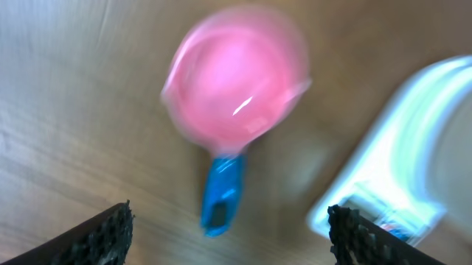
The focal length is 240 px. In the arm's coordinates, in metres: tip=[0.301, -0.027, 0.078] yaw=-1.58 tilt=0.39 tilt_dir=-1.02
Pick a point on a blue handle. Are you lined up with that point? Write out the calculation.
Blue handle: pixel (223, 188)
Going straight down, the gripper lands at: (194, 148)
Gap right in the image ≈ 0.015 m
Gap up in the image ≈ -0.023 m
Image right, in the arm's axes = (cos(yaw), sin(yaw)) = (cos(-1.58), sin(-1.58)) = (-0.009, -1.000)
Image up, in the arm's axes = (-sin(yaw), cos(yaw)) = (1.000, -0.009)
Move = gap right × image right + gap up × image up = 0.015 × (-0.009, -1.000) + (-0.023) × (1.000, -0.009) = (-0.023, -0.015) m
Goal = tip + move = (0.301, -0.027) + (-0.023, -0.015) = (0.278, -0.042) m
Distance to move = √((-0.023)² + (-0.015)²) = 0.027 m
Lined up (within 0.02 m)? 0.027 ≥ 0.02, so no
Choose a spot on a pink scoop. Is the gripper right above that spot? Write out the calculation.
Pink scoop: pixel (238, 80)
Going straight down, the gripper lands at: (194, 148)
Gap right in the image ≈ 0.029 m
Gap up in the image ≈ 0.050 m
Image right, in the arm's axes = (cos(yaw), sin(yaw)) = (cos(-1.58), sin(-1.58)) = (-0.009, -1.000)
Image up, in the arm's axes = (-sin(yaw), cos(yaw)) = (1.000, -0.009)
Move = gap right × image right + gap up × image up = 0.029 × (-0.009, -1.000) + 0.050 × (1.000, -0.009) = (0.050, -0.029) m
Goal = tip + move = (0.301, -0.027) + (0.050, -0.029) = (0.351, -0.056) m
Distance to move = √(0.050² + (-0.029)²) = 0.058 m
Lined up (within 0.02 m)? 0.058 ≥ 0.02, so no
